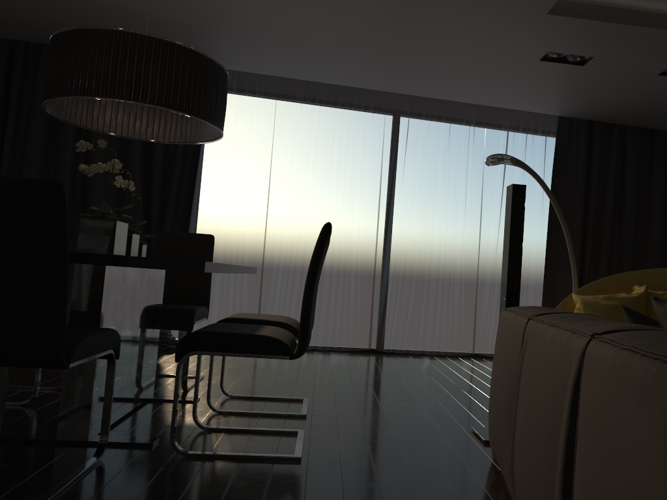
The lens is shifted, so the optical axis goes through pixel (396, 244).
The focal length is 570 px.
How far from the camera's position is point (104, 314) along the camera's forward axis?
2358 mm

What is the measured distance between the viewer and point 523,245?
6125 mm

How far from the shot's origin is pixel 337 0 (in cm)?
368

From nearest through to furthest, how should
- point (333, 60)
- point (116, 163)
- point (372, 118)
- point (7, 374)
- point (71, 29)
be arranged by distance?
point (7, 374) < point (71, 29) < point (116, 163) < point (333, 60) < point (372, 118)

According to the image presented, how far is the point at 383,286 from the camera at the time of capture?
18.9 ft

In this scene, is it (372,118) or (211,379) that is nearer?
(211,379)

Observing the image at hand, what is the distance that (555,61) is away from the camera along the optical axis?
14.5 ft

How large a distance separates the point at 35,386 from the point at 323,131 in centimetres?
360

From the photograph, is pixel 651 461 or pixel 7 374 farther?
pixel 7 374

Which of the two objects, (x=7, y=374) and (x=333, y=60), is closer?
(x=7, y=374)

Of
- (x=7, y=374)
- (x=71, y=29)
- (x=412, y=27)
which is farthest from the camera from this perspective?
(x=412, y=27)

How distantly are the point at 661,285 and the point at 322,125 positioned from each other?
3.43 m

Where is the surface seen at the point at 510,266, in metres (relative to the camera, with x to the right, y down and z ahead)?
(0.57, 0.11, 2.86)

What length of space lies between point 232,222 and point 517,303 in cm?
343

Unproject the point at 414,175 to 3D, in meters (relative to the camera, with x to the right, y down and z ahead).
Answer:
(0.19, -0.71, 5.94)

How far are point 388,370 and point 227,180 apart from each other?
7.86 feet

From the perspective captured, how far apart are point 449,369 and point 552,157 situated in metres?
2.68

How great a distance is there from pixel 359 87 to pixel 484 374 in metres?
2.82

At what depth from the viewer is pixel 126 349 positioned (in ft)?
8.74

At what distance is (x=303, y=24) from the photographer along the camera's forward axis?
4057mm

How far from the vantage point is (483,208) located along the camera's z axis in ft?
19.8

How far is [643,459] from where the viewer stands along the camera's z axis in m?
0.81

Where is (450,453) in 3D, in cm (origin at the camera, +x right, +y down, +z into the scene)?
(24, 92, 252)
